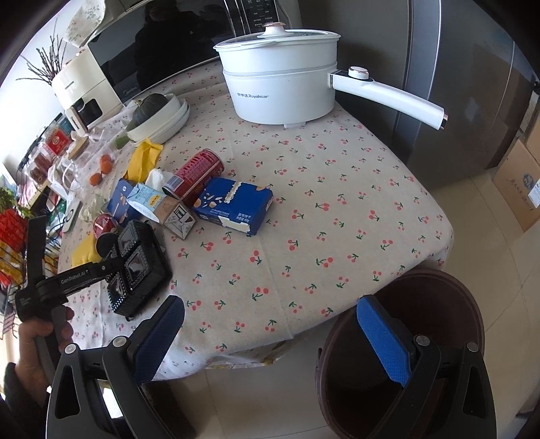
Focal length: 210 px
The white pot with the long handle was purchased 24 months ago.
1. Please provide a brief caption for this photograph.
Packaged goods on a patterned tabletop
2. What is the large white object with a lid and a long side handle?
It is a lidded cooking pot.
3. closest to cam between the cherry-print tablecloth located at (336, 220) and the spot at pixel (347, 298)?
The spot at pixel (347, 298) is closer to the camera.
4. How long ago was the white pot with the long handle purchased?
24 months ago
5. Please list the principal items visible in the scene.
The scene contains a white pot, several packaged goods, a patterned tablecloth, stacked bowls, a dark round seat and black gripper parts.
